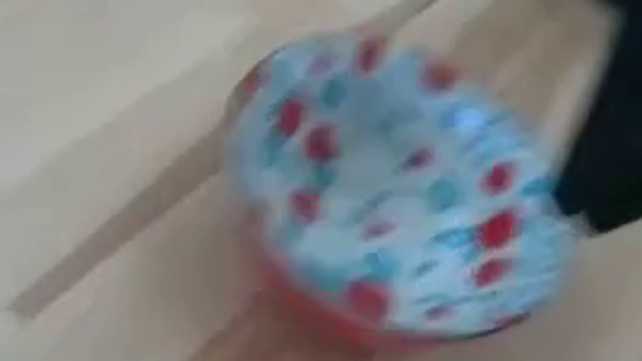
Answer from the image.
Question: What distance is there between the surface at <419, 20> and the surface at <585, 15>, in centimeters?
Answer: roughly 12.0 centimeters

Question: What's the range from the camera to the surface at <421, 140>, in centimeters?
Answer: roughly 30.5 centimeters

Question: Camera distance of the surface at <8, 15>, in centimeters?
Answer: roughly 32.4 centimeters

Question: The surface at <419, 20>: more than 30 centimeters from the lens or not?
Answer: yes

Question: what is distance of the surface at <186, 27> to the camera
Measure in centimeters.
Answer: roughly 35.2 centimeters

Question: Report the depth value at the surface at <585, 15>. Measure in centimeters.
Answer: roughly 46.6 centimeters

